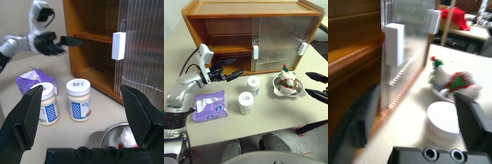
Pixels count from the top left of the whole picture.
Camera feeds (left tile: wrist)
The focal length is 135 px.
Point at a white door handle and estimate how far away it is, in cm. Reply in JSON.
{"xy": [119, 46], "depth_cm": 27.8}
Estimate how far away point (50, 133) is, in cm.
30.1
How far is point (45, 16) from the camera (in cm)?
33.1
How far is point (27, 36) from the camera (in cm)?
37.3
